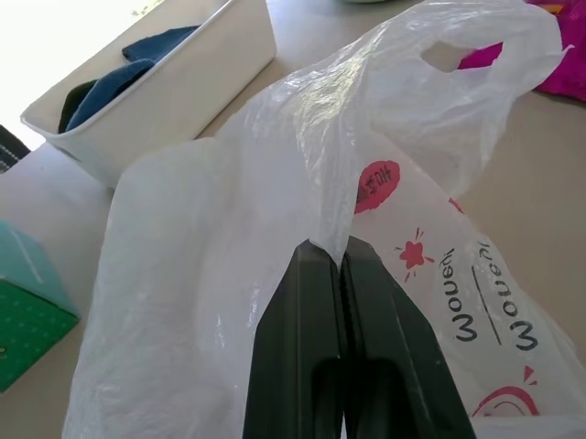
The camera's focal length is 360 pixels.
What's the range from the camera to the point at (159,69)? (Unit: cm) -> Around 27.9cm.
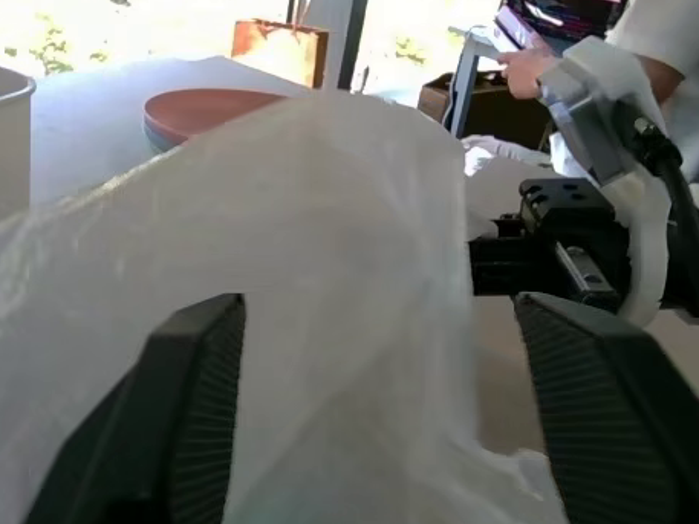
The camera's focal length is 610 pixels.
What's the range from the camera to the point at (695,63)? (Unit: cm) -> Around 85.7cm.
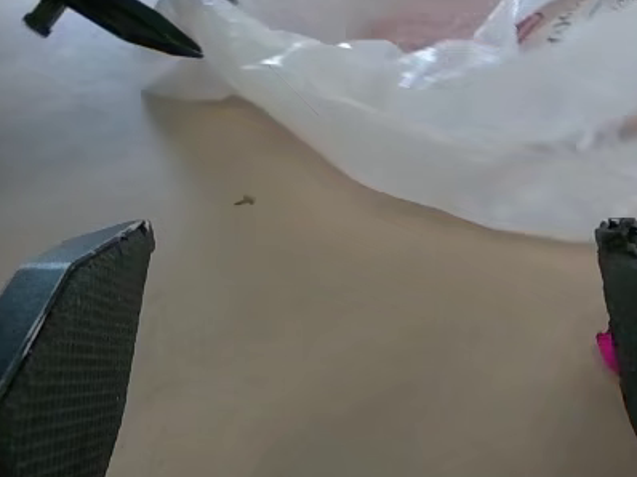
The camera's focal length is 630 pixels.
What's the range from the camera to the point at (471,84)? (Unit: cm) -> Around 21.9cm.
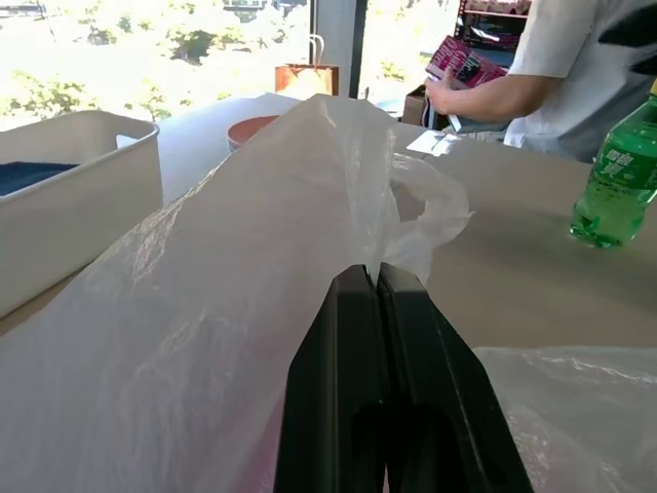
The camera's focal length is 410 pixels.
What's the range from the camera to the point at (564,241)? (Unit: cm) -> Around 38.5cm.
